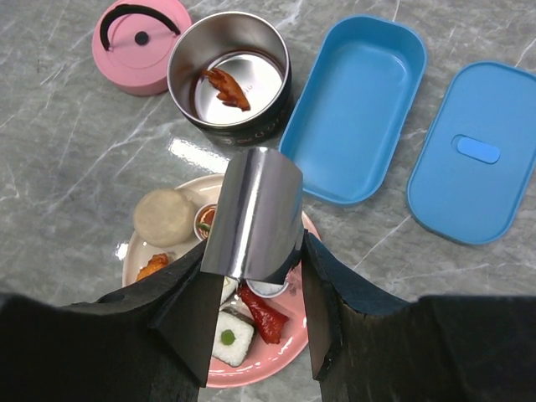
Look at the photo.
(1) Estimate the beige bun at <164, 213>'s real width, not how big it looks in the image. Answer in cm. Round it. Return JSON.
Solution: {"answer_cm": 6}
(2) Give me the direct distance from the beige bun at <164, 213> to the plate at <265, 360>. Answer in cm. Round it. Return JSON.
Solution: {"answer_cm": 17}
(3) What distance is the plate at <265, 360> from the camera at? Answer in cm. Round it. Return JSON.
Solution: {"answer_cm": 32}
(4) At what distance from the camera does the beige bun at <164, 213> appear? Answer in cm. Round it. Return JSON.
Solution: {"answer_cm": 31}
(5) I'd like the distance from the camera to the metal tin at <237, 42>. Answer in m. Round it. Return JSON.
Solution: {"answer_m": 0.35}
